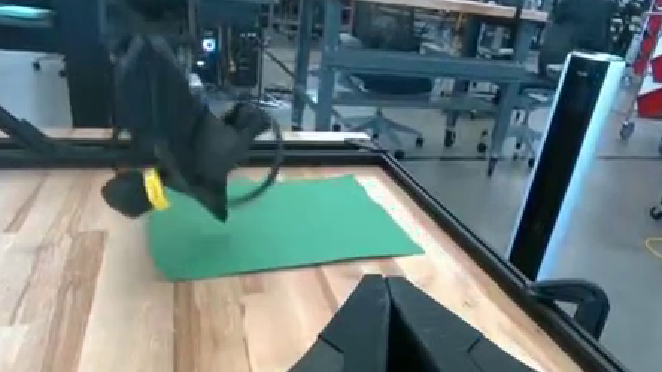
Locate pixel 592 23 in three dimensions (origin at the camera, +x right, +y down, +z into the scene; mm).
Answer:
(1821, -1131, 3421)

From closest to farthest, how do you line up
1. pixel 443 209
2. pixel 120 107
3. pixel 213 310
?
pixel 120 107, pixel 213 310, pixel 443 209

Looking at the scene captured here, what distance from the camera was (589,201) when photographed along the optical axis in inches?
116.78

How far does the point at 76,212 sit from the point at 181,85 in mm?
282

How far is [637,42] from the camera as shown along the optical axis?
4549 millimetres

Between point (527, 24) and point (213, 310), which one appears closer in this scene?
point (213, 310)

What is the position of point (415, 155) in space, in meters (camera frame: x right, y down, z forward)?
(0.602, -0.213, 3.496)

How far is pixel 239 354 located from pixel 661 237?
2881 mm

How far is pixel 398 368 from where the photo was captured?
86 mm

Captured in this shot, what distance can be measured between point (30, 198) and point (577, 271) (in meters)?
2.189

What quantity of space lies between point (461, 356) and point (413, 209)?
62.2cm

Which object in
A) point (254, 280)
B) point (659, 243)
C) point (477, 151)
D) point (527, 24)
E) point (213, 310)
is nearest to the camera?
point (213, 310)

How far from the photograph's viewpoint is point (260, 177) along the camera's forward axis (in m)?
0.728

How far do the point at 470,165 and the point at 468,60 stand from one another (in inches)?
29.77

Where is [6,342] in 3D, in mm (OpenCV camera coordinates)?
(-251, 122, 369)

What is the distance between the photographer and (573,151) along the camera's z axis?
142.2 centimetres

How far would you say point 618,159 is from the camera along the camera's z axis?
3.833 metres

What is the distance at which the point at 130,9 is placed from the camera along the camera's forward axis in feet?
1.370

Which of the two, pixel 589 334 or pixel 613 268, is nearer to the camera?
pixel 589 334

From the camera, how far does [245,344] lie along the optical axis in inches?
15.62

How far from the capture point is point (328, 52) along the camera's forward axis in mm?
2731

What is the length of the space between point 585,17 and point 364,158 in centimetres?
328.3

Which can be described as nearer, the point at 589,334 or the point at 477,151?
the point at 589,334
